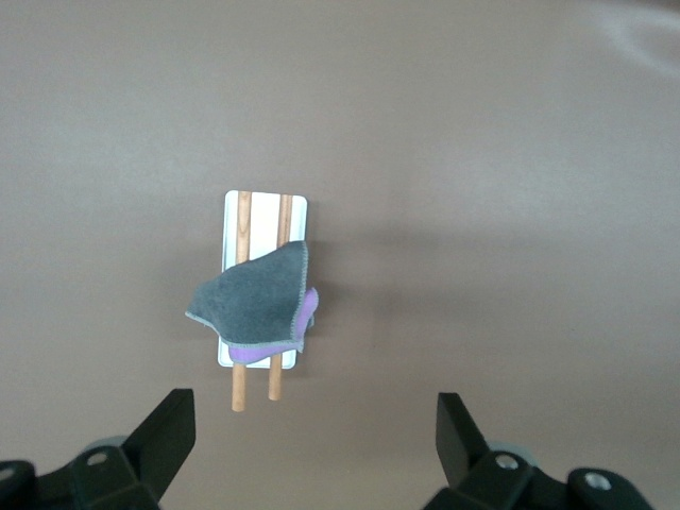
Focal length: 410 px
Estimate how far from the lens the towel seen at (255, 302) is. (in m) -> 0.430 meters.
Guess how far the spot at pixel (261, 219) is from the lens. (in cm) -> 48.6 centimeters.
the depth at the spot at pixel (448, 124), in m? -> 0.566 meters.
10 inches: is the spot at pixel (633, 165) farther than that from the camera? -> Yes.
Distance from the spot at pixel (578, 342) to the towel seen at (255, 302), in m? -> 0.512 meters.
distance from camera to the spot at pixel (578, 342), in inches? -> 25.2 inches.
